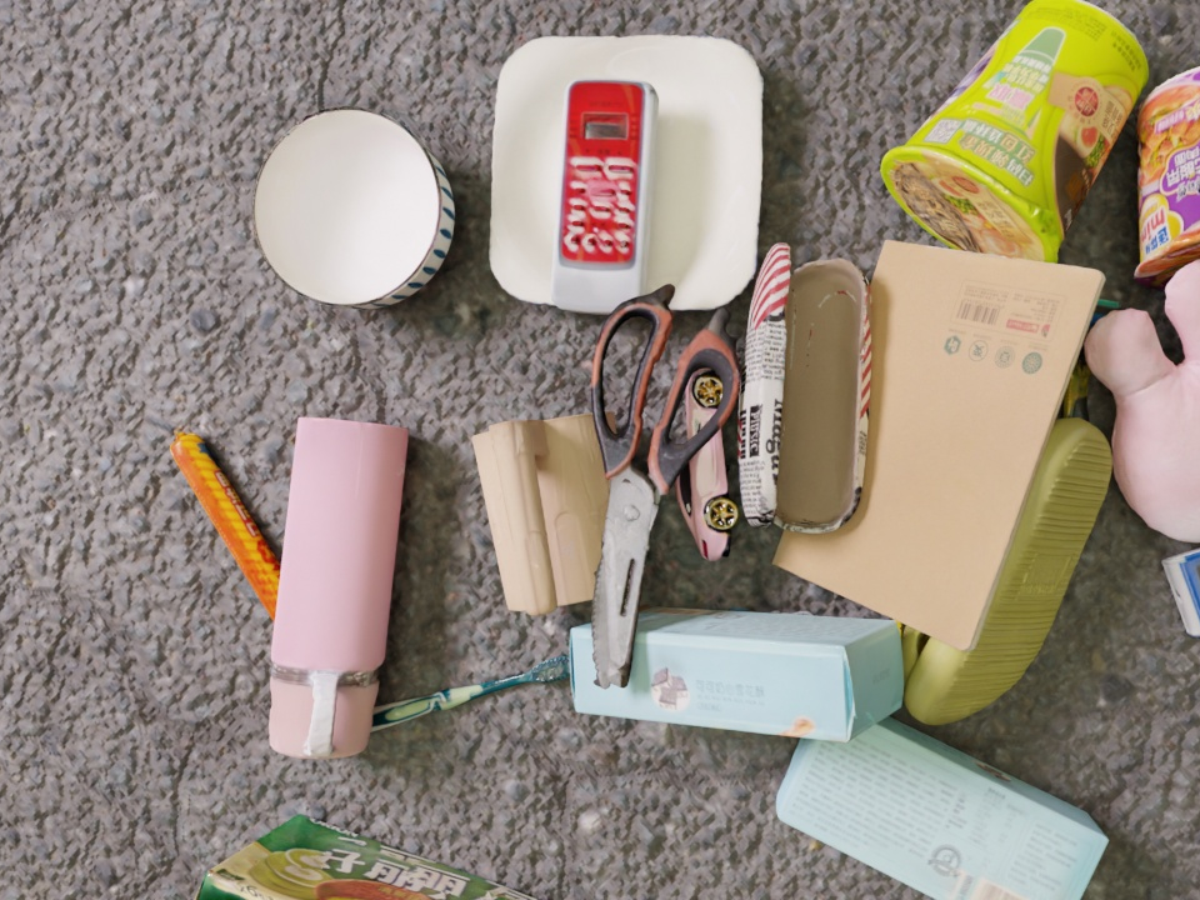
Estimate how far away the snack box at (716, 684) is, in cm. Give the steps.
Endpoints: (570, 663), (903, 682)
True size: about 18.3 cm
Apparent size = sqrt((903 - 570)^2 + (682 - 663)^2) = 334 px
Focal length: about 1150 px
Depth = focal length * true size / apparent size = 1150 * 18.3 / 334 = 63.0 cm
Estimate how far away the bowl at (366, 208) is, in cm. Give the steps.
Endpoints: (253, 208), (454, 208)
True size: about 12.2 cm
Apparent size = 454 - 253 = 201 px
Depth = focal length * true size / apparent size = 1150 * 12.2 / 201 = 69.8 cm
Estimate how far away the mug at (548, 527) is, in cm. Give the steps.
Endpoints: (531, 421), (569, 605)
True size: about 10.7 cm
Apparent size = sqrt((569 - 531)^2 + (605 - 421)^2) = 188 px
Depth = focal length * true size / apparent size = 1150 * 10.7 / 188 = 65.5 cm
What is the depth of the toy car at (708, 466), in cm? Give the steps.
Endpoints: (692, 379), (715, 560)
True size: about 10.8 cm
Apparent size = sqrt((715 - 692)^2 + (560 - 379)^2) = 182 px
Depth = focal length * true size / apparent size = 1150 * 10.8 / 182 = 68.2 cm
